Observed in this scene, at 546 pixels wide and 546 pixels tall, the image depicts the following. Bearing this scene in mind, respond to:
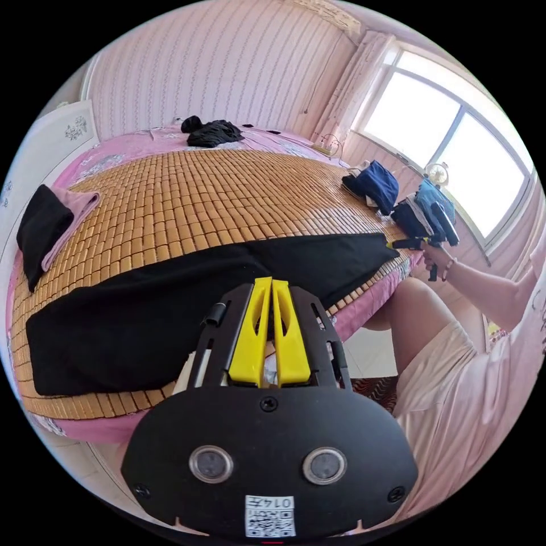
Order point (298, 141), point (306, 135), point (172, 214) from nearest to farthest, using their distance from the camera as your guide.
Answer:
point (172, 214), point (298, 141), point (306, 135)

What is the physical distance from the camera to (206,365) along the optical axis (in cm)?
6.2

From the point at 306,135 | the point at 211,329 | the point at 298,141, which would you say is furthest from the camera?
the point at 306,135

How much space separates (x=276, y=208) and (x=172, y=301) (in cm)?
32.8

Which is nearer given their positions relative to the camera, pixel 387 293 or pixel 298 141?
pixel 387 293

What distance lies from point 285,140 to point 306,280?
1378mm

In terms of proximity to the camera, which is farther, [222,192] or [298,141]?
[298,141]

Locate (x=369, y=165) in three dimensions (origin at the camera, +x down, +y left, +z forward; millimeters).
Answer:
(-582, -493, 622)

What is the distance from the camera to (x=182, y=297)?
0.641 ft

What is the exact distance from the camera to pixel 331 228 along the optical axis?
0.423 meters

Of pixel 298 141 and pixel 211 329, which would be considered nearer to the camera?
pixel 211 329

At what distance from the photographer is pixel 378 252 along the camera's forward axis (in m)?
0.423

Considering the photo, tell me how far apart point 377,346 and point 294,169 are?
44.46 inches

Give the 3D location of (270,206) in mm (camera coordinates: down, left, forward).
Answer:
(-188, 10, 395)

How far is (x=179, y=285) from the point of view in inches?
8.04

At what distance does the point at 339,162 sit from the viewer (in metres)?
1.068

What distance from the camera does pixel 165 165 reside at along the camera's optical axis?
1.303ft

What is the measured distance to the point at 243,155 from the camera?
57.6 centimetres

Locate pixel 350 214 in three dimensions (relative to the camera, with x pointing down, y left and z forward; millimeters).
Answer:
(-233, -278, 520)

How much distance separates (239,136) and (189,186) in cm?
74.2

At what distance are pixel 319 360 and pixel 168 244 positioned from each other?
290mm

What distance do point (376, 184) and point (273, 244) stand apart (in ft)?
2.125

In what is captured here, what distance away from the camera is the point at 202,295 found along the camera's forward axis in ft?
0.676
